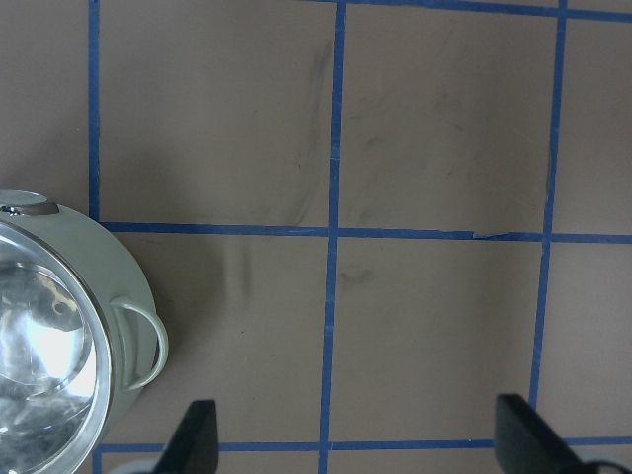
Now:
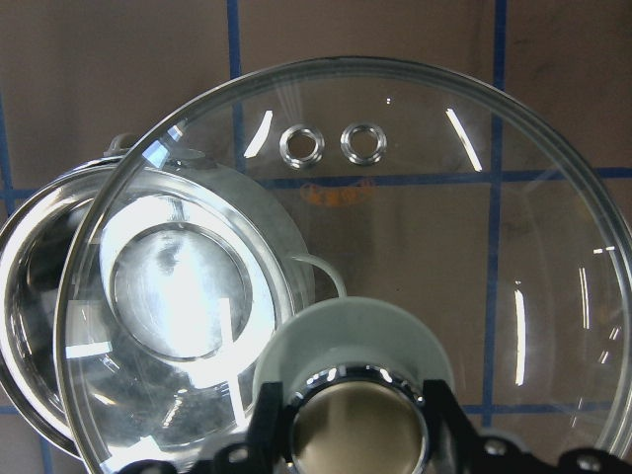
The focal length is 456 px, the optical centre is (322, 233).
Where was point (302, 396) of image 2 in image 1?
moved
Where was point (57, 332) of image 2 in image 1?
out of view
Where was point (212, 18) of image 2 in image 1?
[74, 71]
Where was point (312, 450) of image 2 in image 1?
out of view
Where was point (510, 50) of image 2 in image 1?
[344, 124]
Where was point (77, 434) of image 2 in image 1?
out of view
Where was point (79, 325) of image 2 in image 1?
out of view
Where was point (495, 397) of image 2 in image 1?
[331, 434]
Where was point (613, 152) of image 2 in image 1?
[431, 217]
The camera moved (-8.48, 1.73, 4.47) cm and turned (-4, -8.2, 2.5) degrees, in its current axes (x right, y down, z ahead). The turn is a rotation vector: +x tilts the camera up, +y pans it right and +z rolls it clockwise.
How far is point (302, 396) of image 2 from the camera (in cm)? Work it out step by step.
Match in image 1: it moved, so can't triangulate
Depth: about 13.3 cm
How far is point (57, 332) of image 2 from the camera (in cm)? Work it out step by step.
Match in image 1: out of view, so can't triangulate
Depth: about 18.5 cm
